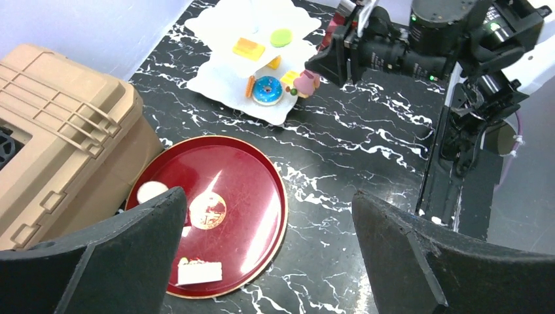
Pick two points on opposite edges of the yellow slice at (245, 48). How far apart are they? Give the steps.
Physical span ≈ 5.4 cm
Opposite edges: (235, 44), (261, 54)
Span in the image = √((261 − 235)² + (54 − 44)²) = 28 px
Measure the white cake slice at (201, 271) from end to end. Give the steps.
Physical span ≈ 7.1 cm
Opposite edges: (178, 271), (221, 271)
Span in the image = 221 − 178 = 43 px
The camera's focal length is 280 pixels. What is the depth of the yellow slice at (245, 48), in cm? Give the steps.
Depth = focal length × physical span ÷ span in the image = 280 × 5.4 ÷ 28 = 54.0 cm
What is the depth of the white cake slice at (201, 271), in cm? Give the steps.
Depth = focal length × physical span ÷ span in the image = 280 × 7.1 ÷ 43 = 46.2 cm
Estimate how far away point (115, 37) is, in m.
0.635
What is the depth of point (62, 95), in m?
0.402
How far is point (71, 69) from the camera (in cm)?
42.3
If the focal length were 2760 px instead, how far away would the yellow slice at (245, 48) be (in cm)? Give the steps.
Depth = focal length × physical span ÷ span in the image = 2760 × 5.4 ÷ 28 = 532.3 cm
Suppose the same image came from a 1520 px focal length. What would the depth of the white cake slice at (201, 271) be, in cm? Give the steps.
Depth = focal length × physical span ÷ span in the image = 1520 × 7.1 ÷ 43 = 251.0 cm
